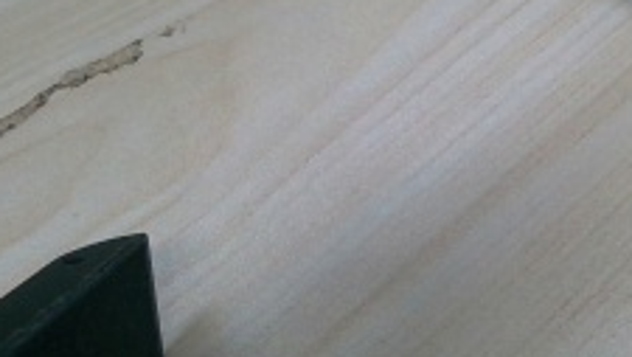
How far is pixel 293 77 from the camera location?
0.127 m

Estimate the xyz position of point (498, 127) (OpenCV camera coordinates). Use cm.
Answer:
(3.5, -1.0, 11.5)

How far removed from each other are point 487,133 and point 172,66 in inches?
2.57

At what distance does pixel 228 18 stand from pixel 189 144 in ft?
0.106

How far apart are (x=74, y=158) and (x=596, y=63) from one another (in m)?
0.105

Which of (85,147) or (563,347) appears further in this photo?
(85,147)

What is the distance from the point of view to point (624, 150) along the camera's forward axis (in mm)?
109

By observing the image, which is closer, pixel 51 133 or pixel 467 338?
pixel 467 338

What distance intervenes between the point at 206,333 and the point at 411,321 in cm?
3.4

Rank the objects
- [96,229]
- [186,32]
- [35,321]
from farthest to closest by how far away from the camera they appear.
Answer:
[186,32]
[96,229]
[35,321]

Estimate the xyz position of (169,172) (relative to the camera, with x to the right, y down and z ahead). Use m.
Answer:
(-0.027, -0.001, 0.119)

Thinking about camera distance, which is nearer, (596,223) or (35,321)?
(35,321)

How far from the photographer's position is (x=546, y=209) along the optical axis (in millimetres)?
105

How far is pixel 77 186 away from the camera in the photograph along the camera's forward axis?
119mm

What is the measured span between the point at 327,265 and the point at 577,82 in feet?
0.205

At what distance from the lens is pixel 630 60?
12.0cm

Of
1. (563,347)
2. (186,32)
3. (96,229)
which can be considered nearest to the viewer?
(563,347)

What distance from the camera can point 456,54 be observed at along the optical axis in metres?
0.125

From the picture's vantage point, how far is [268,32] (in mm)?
134

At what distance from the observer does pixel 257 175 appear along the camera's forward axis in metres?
0.116

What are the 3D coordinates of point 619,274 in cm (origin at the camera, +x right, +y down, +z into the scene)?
(5.2, 1.6, 9.8)

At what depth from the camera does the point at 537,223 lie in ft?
0.342

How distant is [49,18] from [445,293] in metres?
0.104
